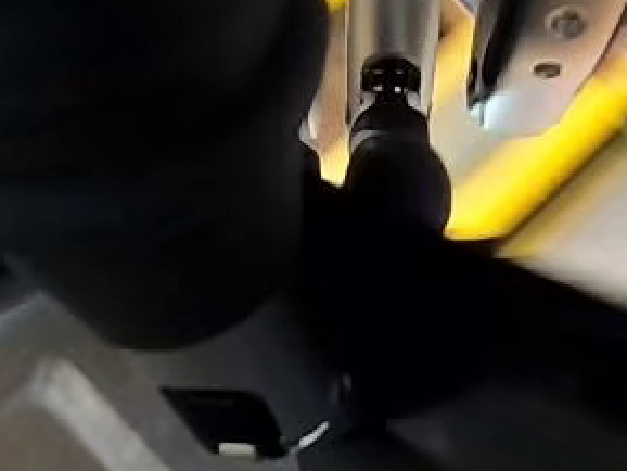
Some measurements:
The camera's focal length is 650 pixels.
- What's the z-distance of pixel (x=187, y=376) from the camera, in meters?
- roughly 0.103 m
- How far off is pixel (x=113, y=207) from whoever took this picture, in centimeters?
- roughly 7.1 cm
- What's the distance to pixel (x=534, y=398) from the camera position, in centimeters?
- roughly 8.4 cm
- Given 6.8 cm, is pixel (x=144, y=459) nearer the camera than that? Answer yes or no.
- no
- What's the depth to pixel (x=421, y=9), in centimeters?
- roughly 11.3 cm
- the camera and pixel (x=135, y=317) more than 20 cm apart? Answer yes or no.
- no
